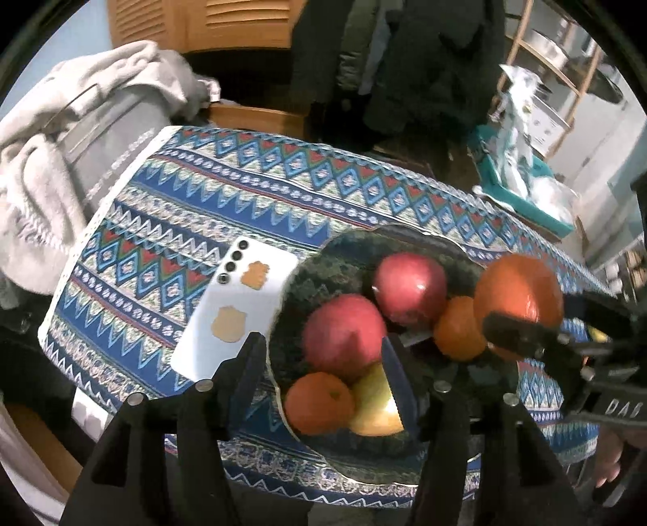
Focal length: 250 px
1. Looking at the red apple at (344,333), how wide is it?
About 6.4 centimetres.
2. Now determine: the white phone at (239,304) or the red apple at (344,333), which is farther from the camera?
The white phone.
3. i need the depth for the yellow pear at (376,417)
About 14.5 centimetres.
